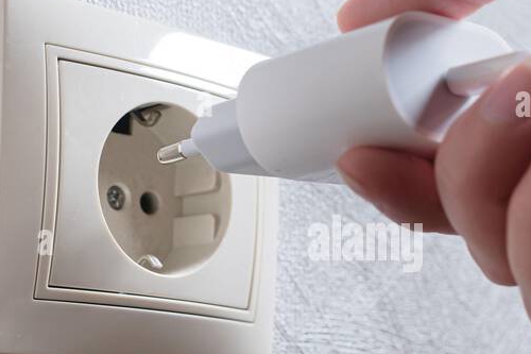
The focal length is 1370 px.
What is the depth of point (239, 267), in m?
0.331
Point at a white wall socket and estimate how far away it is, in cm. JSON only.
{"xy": [115, 198], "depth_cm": 31.3}
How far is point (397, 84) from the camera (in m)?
0.252
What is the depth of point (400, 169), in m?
0.267
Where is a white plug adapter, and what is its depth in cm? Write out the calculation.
Position in the image: (342, 98)
Opposite edges: (166, 161), (504, 43)
Span in pixels = sqrt((504 - 166)**2 + (161 - 43)**2) = 358 px
Physical span ~ 6.9 cm
Distance = focal length * physical span / span in pixels = 1370 * 6.9 / 358 = 26.4 cm
